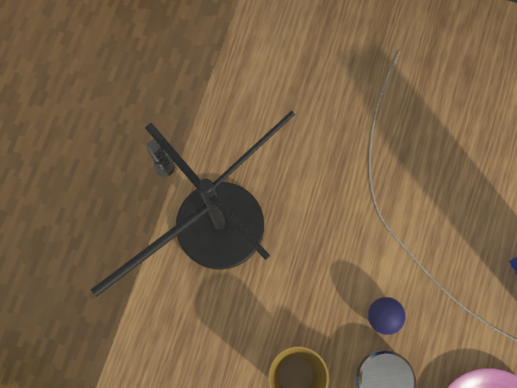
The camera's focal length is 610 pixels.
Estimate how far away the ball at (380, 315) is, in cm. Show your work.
Physical size ≈ 5.4 cm
Edges: (367, 315), (405, 315)
Size in pixels = 405 - 367 = 38 px
Depth = focal length * physical size / size in pixels = 610 * 5.4 / 38 = 86.7 cm
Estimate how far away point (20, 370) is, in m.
1.732
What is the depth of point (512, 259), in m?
0.959
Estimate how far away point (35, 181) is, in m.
1.864
